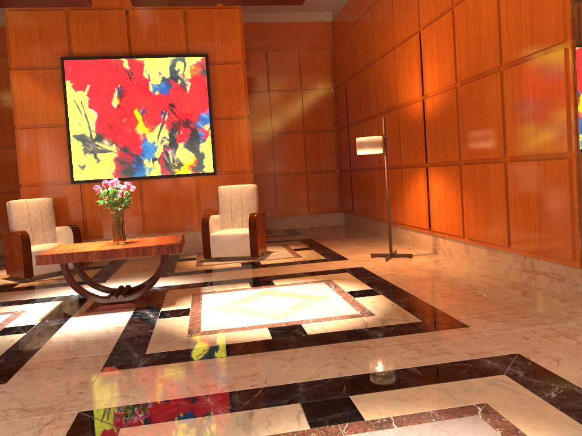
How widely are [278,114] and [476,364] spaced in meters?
7.56

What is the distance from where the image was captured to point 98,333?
3652mm

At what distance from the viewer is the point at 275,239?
8406 mm

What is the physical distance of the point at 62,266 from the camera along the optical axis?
14.0 feet

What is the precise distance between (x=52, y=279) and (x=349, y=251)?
3666 mm

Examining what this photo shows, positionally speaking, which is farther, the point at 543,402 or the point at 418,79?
the point at 418,79

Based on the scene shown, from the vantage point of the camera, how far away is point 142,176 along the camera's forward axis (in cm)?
713

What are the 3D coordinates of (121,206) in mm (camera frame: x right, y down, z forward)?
(-1519, 81, 4524)

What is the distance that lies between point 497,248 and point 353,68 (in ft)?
15.7

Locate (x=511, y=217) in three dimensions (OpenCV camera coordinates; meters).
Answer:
(1.93, 0.17, 4.41)

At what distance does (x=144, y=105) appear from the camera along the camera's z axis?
7.11 m

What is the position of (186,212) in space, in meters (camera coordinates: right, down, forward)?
(-1.52, 0.21, 7.31)

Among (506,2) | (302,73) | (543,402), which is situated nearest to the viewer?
(543,402)

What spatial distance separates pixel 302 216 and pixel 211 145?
3146 millimetres

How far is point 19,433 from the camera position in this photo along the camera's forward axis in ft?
7.28

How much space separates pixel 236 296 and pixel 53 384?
197 cm

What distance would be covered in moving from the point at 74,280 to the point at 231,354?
78.8 inches

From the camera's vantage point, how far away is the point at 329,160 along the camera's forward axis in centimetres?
988

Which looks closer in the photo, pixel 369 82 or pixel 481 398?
pixel 481 398

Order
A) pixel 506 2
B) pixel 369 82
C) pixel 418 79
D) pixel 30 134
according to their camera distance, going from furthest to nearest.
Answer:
pixel 369 82 > pixel 30 134 > pixel 418 79 > pixel 506 2

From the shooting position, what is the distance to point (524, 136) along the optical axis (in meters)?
4.14

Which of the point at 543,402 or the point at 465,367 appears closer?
the point at 543,402

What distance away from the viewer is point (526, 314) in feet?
11.3
